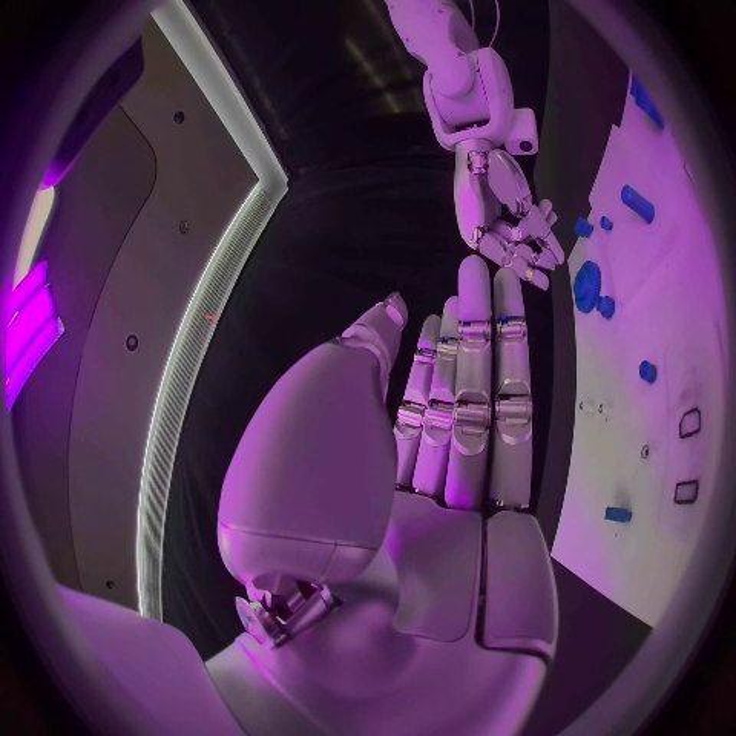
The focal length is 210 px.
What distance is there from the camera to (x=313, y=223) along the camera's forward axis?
3.297ft

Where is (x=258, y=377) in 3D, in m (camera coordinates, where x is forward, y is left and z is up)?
(0.823, 0.484, -0.031)

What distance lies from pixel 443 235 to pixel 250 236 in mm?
1243

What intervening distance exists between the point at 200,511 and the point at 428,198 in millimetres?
1598

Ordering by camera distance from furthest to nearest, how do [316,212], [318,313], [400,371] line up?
[316,212]
[318,313]
[400,371]

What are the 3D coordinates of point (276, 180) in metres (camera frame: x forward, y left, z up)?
(1.243, 0.713, 1.139)

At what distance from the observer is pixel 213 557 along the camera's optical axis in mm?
599

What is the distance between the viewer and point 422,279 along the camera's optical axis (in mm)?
689

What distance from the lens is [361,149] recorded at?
101.6cm

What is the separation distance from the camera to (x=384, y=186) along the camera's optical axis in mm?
901

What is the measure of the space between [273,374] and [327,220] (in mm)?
680

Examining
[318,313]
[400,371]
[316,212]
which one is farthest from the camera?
[316,212]

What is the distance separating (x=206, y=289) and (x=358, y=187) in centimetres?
100.7

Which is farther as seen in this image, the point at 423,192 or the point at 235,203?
the point at 235,203

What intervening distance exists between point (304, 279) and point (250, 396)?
0.475 m

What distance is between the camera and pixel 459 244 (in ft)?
2.221

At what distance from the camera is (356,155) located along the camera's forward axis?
1.057 meters

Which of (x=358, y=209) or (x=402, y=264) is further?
(x=358, y=209)

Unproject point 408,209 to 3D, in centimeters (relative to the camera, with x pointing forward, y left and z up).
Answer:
(80.1, -16.0, 55.2)

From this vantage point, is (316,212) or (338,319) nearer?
(338,319)

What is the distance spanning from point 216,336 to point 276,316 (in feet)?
1.686

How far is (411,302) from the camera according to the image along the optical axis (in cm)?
67.8

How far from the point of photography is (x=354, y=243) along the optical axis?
84.6 cm
